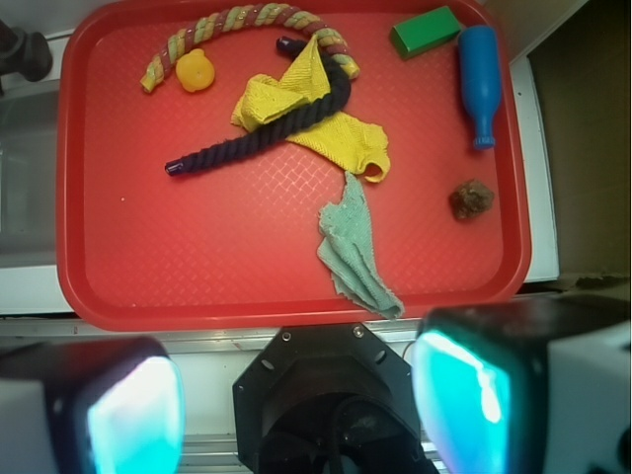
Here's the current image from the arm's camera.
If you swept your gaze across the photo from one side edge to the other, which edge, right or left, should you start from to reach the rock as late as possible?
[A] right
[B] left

[B] left

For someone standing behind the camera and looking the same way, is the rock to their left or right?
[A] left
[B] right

[B] right

